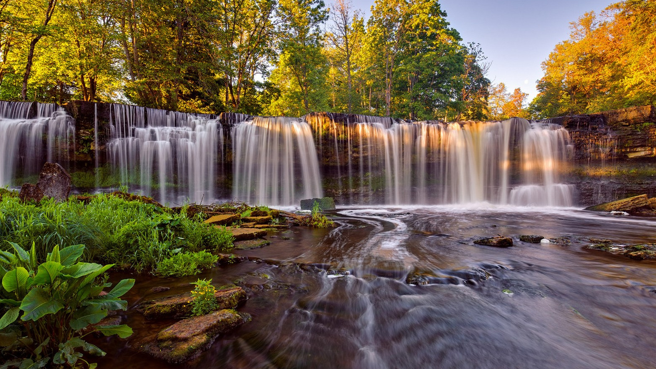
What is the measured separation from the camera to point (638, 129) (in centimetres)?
1674

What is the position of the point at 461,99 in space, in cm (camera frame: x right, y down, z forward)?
(1462, -931, 3165)

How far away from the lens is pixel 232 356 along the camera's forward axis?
2.34 meters

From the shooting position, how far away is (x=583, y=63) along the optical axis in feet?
101

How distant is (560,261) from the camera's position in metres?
5.50

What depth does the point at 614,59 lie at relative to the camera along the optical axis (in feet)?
93.6

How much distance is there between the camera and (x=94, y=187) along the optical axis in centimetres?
1321

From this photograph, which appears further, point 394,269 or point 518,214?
point 518,214

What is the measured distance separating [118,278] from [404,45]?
101 feet

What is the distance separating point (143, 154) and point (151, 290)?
41.8 feet

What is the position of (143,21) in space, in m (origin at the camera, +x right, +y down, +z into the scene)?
(-11.91, -10.45, 17.68)

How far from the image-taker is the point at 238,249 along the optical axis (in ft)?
18.1

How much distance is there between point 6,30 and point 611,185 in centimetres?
3561

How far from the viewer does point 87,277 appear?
1816 mm

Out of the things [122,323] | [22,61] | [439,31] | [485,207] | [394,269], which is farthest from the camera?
[439,31]

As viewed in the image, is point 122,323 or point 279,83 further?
point 279,83

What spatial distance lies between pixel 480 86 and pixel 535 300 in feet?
127

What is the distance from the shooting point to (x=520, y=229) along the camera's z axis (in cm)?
945

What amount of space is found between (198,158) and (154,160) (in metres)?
2.11

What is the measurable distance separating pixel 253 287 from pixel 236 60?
20.0 metres

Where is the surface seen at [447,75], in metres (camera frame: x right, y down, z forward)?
(11.69, -10.72, 28.22)

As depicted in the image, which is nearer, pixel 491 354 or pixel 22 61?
pixel 491 354

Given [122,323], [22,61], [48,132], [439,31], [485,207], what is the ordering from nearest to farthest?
[122,323]
[48,132]
[485,207]
[22,61]
[439,31]
